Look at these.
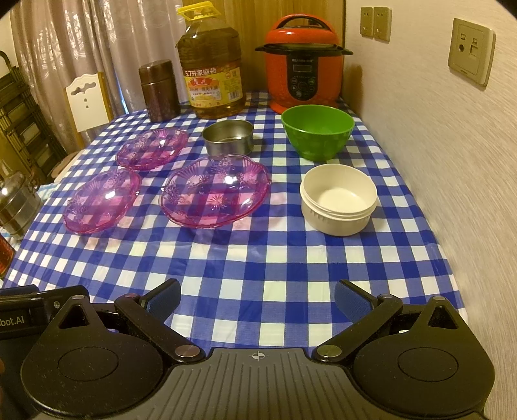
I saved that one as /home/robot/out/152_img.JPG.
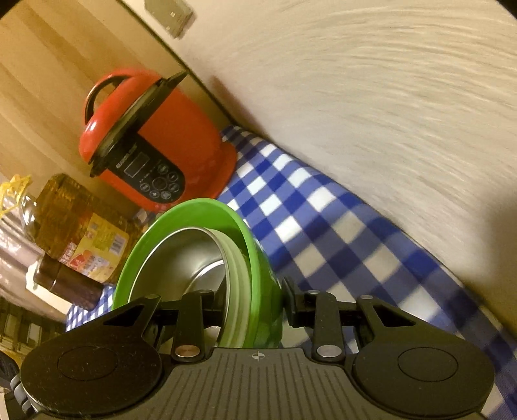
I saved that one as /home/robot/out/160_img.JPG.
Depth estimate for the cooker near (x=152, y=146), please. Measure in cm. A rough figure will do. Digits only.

31

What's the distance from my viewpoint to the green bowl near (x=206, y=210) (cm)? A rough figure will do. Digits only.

16

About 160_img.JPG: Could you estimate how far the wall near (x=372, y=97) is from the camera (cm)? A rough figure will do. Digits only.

11

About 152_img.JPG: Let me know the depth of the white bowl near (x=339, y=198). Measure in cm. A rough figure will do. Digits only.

39

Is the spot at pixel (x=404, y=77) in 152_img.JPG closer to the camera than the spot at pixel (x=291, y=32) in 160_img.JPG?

nope

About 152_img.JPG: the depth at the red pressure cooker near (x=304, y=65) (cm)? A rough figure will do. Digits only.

48

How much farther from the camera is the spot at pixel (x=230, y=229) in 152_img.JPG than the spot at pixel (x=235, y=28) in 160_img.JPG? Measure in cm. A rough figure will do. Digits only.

20

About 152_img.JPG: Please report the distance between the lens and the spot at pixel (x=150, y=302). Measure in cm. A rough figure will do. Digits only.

9

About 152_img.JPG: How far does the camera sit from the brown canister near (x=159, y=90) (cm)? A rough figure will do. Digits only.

61

